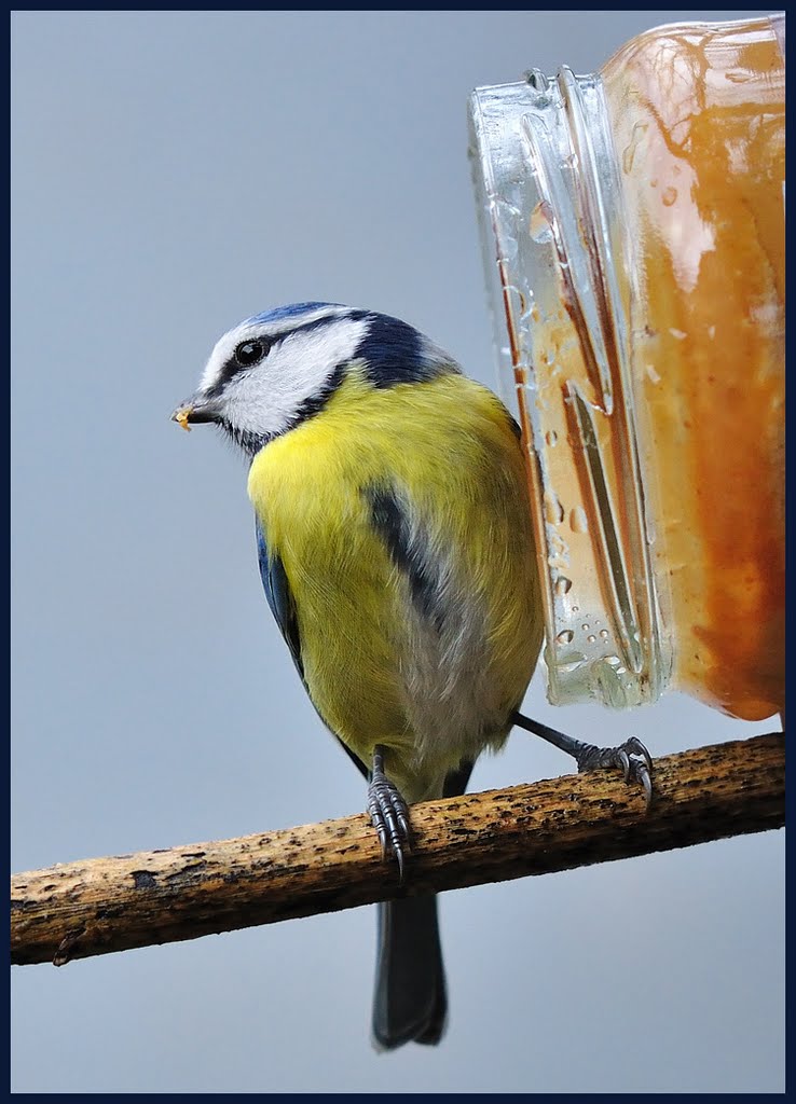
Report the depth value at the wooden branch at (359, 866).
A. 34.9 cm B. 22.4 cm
B. 22.4 cm
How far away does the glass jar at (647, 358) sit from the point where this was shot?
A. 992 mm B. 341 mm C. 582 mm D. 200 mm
D. 200 mm
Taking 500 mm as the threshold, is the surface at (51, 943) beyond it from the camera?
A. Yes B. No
B. No
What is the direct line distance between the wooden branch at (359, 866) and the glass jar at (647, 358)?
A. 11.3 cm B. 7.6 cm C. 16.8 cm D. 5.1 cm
B. 7.6 cm
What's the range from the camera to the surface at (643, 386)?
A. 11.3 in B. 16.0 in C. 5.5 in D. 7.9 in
D. 7.9 in
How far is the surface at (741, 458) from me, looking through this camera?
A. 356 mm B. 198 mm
B. 198 mm
